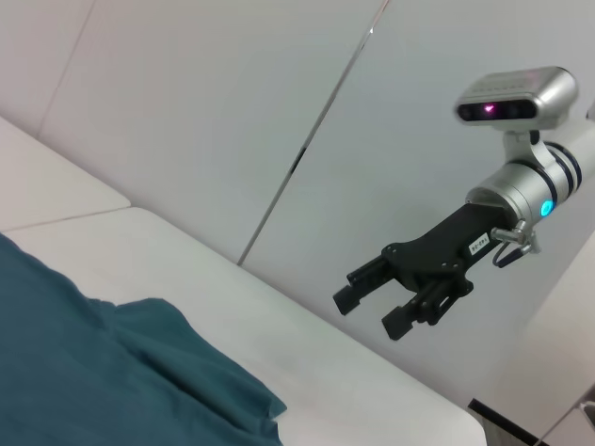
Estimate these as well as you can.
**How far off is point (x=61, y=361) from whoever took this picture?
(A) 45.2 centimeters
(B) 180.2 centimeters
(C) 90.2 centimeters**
A

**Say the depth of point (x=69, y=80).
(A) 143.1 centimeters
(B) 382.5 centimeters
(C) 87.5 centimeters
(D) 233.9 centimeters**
C

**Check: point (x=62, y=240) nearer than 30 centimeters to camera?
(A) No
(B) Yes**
A

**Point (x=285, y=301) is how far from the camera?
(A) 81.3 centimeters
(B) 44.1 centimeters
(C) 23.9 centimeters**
A

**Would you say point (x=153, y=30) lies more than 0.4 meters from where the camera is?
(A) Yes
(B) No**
A

